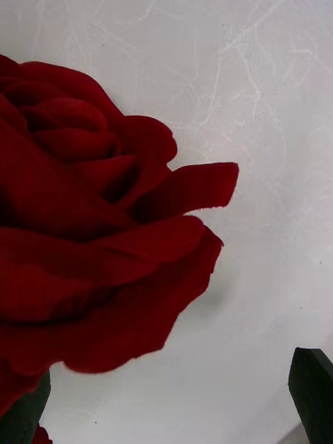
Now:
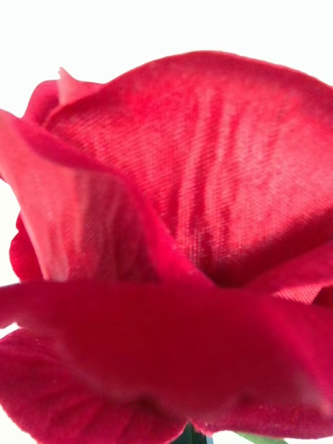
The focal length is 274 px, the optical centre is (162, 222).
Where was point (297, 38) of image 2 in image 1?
out of view
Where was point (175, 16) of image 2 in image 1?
out of view
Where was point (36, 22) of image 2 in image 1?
out of view
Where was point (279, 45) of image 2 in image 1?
out of view
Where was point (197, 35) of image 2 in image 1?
out of view
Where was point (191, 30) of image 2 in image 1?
out of view
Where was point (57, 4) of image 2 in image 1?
out of view
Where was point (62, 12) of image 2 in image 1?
out of view
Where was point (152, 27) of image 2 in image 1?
out of view
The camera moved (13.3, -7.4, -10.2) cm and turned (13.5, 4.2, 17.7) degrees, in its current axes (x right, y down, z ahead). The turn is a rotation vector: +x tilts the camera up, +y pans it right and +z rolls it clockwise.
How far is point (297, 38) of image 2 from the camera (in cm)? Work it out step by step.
Match in image 1: out of view, so can't triangulate
Depth by eye ≈ 25.4 cm
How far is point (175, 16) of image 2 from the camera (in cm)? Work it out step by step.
Match in image 1: out of view, so can't triangulate
Depth by eye ≈ 21.9 cm
